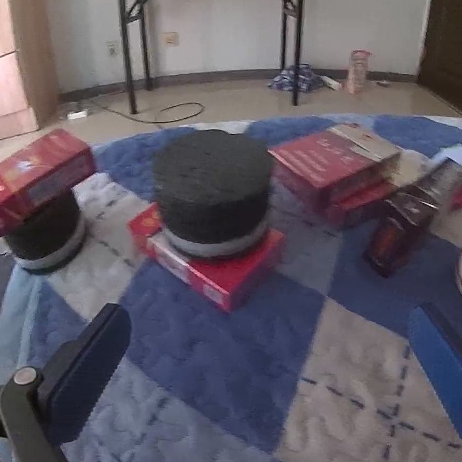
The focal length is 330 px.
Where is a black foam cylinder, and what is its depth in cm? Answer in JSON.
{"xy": [213, 197], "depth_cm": 15.2}
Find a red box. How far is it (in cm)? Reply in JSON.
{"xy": [229, 272], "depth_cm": 17.6}
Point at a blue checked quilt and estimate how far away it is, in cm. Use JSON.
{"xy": [218, 395], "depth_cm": 15.0}
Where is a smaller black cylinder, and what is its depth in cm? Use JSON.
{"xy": [45, 235], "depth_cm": 17.7}
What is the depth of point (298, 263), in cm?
21.0
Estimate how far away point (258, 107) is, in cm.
153.3
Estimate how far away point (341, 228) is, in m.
0.229
